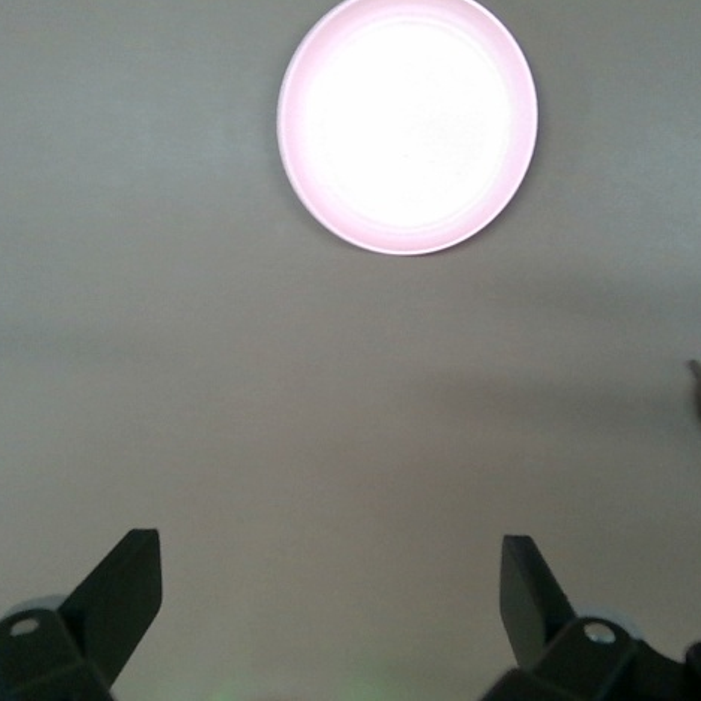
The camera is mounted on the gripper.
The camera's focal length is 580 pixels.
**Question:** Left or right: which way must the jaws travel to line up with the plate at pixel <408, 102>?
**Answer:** Hmm, right.

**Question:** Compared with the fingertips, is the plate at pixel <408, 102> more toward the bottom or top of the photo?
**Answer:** The plate at pixel <408, 102> is nearer the top of the photo than the fingertips.

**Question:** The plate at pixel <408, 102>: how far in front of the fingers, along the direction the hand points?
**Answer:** 315 mm in the pointing direction.

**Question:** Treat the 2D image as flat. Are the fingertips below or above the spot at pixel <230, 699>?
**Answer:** The fingertips appear above the spot at pixel <230, 699> in the 2D image.

